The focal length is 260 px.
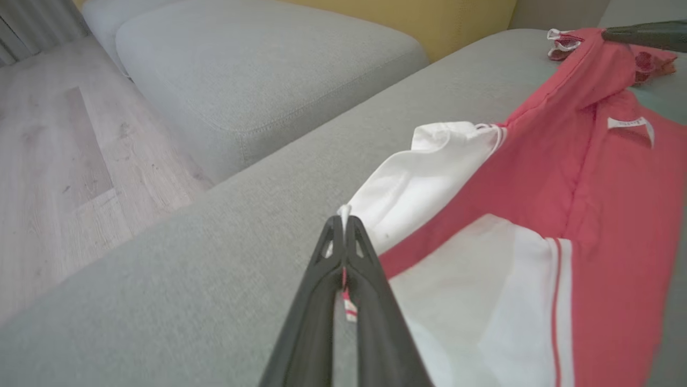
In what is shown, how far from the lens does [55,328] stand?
0.705 feet

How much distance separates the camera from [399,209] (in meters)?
0.13

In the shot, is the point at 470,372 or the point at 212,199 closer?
the point at 470,372

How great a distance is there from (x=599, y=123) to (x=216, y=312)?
441mm

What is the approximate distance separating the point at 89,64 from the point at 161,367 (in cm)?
250.0

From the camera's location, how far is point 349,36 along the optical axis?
23.91 inches

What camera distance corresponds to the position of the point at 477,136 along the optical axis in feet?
0.52

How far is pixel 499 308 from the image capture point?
18.0 centimetres

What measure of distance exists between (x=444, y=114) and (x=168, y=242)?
1.159 ft

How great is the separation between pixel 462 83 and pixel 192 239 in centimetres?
42.0

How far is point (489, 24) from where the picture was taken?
2.135 feet

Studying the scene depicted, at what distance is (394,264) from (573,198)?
7.16 inches

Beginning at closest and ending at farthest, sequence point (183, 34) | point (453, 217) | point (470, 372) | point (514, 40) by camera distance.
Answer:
point (470, 372), point (453, 217), point (514, 40), point (183, 34)

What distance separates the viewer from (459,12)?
0.60 m

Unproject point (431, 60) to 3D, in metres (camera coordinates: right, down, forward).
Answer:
(0.237, -0.388, 0.698)

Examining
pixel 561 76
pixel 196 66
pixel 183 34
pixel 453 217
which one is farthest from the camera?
pixel 183 34

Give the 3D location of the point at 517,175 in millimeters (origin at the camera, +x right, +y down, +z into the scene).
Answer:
(170, -28, 251)

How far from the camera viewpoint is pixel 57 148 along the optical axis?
3.545ft

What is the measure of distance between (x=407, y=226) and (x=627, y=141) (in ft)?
1.07

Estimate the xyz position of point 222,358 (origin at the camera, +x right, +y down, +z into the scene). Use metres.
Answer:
(-0.085, 0.109, 0.182)

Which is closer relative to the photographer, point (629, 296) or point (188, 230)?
point (629, 296)

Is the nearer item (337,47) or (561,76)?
(561,76)

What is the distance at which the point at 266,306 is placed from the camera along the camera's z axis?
0.20 metres
